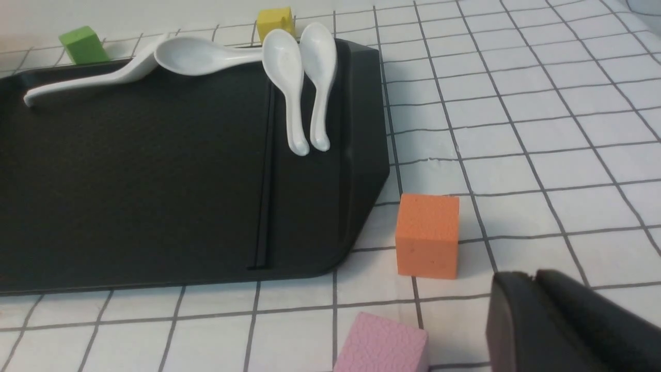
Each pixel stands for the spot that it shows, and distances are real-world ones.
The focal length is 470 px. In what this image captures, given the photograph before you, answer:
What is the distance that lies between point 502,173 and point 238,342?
0.696ft

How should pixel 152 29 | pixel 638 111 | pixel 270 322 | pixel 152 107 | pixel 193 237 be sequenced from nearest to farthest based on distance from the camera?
pixel 270 322 < pixel 193 237 < pixel 638 111 < pixel 152 107 < pixel 152 29

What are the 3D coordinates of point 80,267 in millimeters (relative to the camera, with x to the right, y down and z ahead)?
(-178, 50, 322)

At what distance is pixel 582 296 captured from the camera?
0.093 meters

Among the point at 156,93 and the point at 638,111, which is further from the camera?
the point at 156,93

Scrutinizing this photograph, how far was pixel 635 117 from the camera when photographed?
36.0 cm

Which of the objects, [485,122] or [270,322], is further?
[485,122]

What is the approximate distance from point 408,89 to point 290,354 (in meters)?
0.265

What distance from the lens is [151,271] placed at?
0.311 metres

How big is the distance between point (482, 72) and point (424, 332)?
286 millimetres

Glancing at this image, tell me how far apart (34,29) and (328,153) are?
473mm

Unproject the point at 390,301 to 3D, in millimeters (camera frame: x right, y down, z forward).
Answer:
(29, 63, 275)

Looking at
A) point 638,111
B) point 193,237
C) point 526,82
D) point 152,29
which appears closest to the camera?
point 193,237

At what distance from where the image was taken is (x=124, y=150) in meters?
0.413

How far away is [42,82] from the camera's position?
0.516 metres

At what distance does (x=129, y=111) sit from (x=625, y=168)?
42.8 centimetres

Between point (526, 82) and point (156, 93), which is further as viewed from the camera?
point (156, 93)

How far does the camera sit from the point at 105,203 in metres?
0.366

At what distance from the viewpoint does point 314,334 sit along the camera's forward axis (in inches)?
10.53

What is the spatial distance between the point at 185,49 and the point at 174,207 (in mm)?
205

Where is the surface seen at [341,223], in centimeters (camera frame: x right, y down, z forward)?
(0.1, 2.0, 31.7)

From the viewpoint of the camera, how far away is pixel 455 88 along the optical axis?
0.419m

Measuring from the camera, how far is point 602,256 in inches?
10.96
